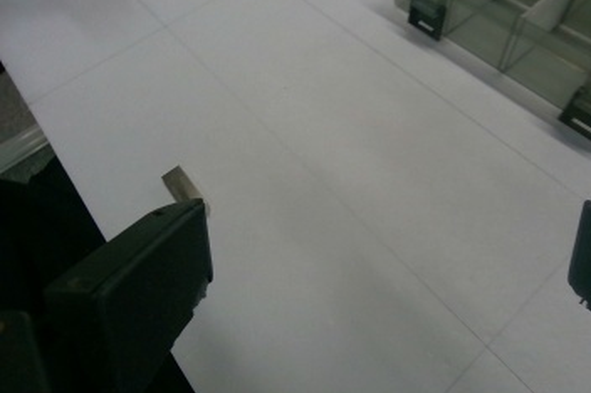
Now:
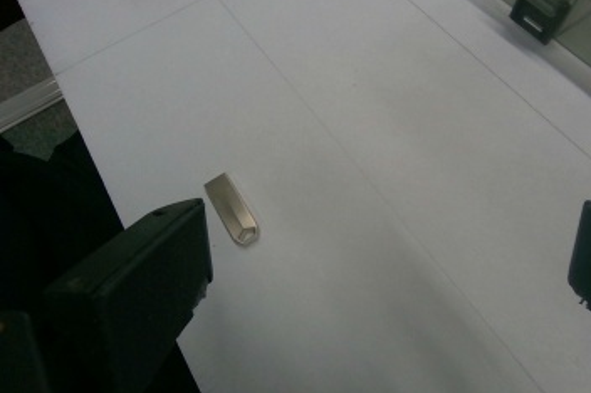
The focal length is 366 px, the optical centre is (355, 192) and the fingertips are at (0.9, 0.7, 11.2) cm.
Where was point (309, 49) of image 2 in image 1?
[247, 63]
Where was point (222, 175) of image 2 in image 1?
[176, 167]
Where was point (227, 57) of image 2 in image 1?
[178, 76]
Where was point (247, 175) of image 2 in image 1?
[199, 167]
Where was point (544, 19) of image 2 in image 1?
[431, 20]
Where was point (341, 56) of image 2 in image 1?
[274, 66]
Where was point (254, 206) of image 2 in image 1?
[207, 192]
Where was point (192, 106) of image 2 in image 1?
[149, 117]
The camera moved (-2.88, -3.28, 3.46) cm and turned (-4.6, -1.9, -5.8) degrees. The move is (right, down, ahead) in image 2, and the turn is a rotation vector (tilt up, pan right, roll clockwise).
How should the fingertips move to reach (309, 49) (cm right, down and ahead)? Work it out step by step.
In image 1: (247, 63)
Lens distortion: small
Without the rotation = (247, 63) rotated by (4.6, 1.9, 5.8) degrees = (272, 20)
Disparity in x = 272 - 309 = -37 px
Pixels from centre = 272 - 355 = -83 px
Depth = (focal length × move right - pixels from centre × move ahead) / disparity = (366 × (-2.88) - (-83) × 3.46) / (-37) = (-1054.08 - (-287.18)) / (-37) = -766.9 / (-37) = 20.7 cm
Right of the camera = (x - centre x) × depth / focal length = (309 - 355) × 20.7 / 366 = -2.6 cm
Down from the camera = (y - centre y) × depth / focal length = (49 - 192) × 20.7 / 366 = -8.1 cm
Offset = (right, down, depth) - fingertips = (-2.6, -8.1, 20.7) - (0.9, 0.7, 11.2) = (-3.5, -8.8, 9.5) cm
If I closed now, would that point be between the fingertips? no
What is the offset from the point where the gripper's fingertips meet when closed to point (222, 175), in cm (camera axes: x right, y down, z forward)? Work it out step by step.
In image 1: (176, 167)
Lens distortion: small
Without the rotation = (176, 167) rotated by (4.6, 1.9, 5.8) degrees = (194, 121)
Disparity in y = 121 - 175 = -54 px
Pixels from centre = 121 - 192 = -71 px
Depth = (focal length × move down - pixels from centre × move ahead) / disparity = (366 × (-3.28) - (-71) × 3.46) / (-54) = (-1200.48 - (-245.66)) / (-54) = -954.82 / (-54) = 17.7 cm
Right of the camera = (x - centre x) × depth / focal length = (222 - 355) × 17.7 / 366 = -6.4 cm
Down from the camera = (y - centre y) × depth / focal length = (175 - 192) × 17.7 / 366 = -0.8 cm
Offset = (right, down, depth) - fingertips = (-6.4, -0.8, 17.7) - (0.9, 0.7, 11.2) = (-7.3, -1.5, 6.5) cm
If I closed now, would that point be between the fingertips? no
